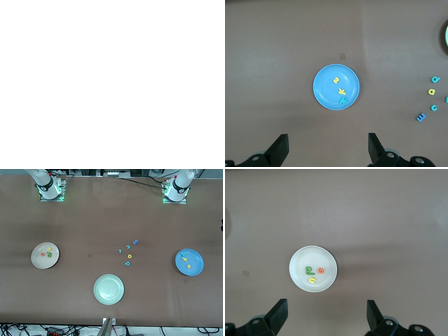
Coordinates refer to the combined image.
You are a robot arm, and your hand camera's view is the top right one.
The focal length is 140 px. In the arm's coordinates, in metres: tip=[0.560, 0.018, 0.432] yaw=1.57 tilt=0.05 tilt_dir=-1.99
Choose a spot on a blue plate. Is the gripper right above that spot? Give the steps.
Blue plate: at (321, 87)
Going straight down, the gripper lands at: (339, 92)
Offset right in the image ≈ -0.081 m
Offset up in the image ≈ 0.025 m
Image right, in the arm's axes = (cos(yaw), sin(yaw)) = (cos(1.57), sin(1.57)) = (0.001, 1.000)
Image up, in the arm's axes = (-sin(yaw), cos(yaw)) = (-1.000, 0.001)
Move = offset right · image right + offset up · image up = -0.081 · (0.001, 1.000) + 0.025 · (-1.000, 0.001) = (-0.025, -0.081) m
Goal = tip + move = (0.560, 0.018) + (-0.025, -0.081) = (0.535, -0.063) m
Distance to move = √((-0.025)² + (-0.081)²) = 0.085 m
Lined up (within 0.02 m)? 0.085 ≥ 0.02, so no
